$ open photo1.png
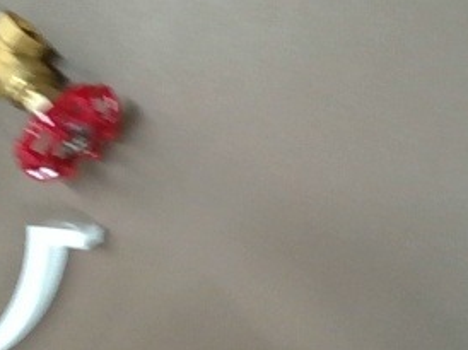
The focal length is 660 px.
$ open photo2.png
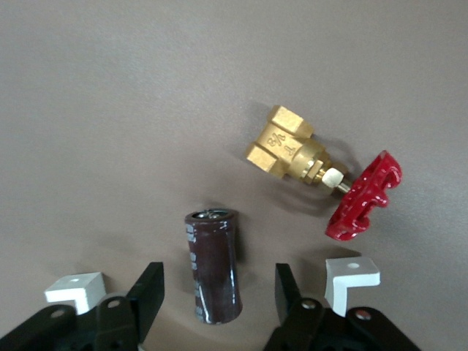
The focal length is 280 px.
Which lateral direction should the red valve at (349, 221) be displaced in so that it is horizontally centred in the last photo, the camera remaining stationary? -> left
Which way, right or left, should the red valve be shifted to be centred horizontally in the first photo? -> right
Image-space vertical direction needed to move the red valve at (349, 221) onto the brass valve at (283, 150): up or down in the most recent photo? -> up
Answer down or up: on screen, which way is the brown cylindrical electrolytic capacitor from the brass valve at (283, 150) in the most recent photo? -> down
